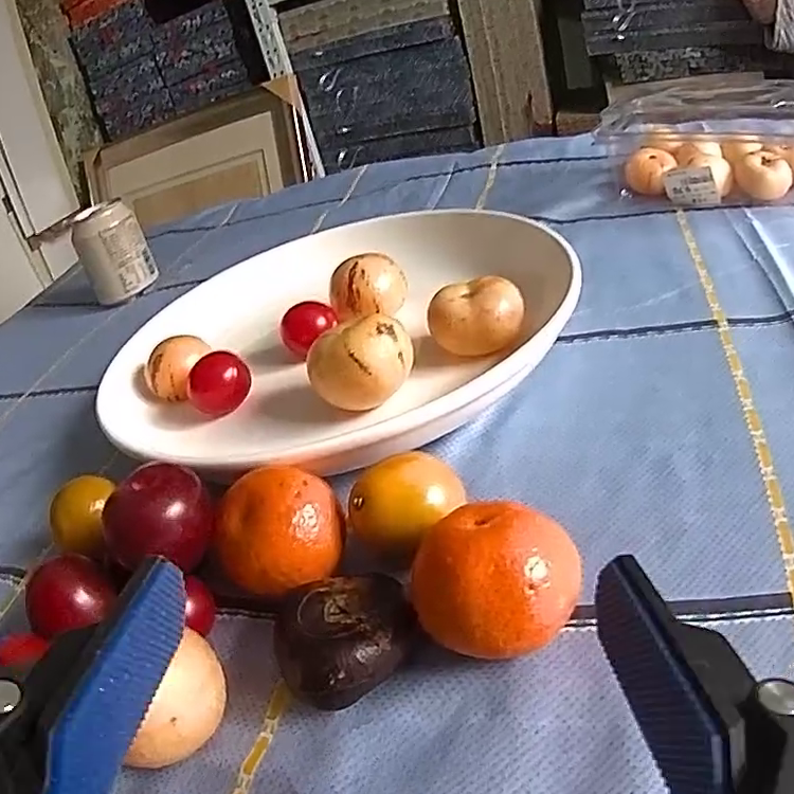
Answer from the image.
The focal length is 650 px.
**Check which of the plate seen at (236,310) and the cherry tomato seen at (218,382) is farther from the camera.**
Looks like the plate.

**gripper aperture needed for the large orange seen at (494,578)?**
About 45 mm.

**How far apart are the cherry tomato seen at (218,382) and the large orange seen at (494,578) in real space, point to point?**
Estimated: 191 mm.

